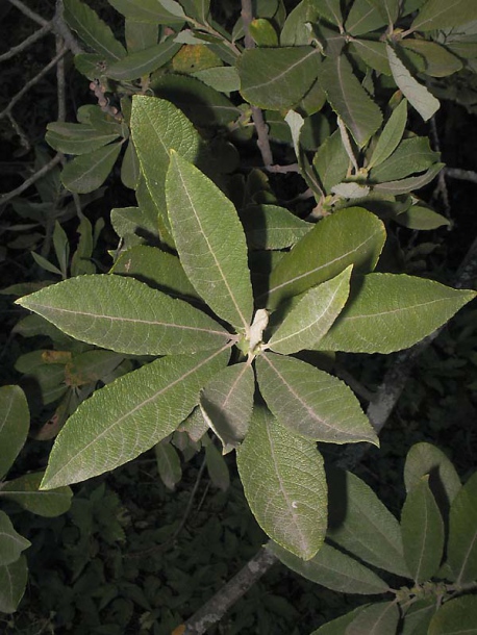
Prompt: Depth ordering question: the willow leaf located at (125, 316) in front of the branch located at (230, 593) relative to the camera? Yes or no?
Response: Yes

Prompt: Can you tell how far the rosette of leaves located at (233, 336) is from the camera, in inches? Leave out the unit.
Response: 16.5

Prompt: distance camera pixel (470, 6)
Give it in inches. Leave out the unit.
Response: 18.6

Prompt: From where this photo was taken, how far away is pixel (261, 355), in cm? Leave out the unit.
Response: 40.7

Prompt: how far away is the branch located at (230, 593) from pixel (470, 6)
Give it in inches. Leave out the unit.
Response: 14.3

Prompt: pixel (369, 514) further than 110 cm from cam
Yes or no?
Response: No

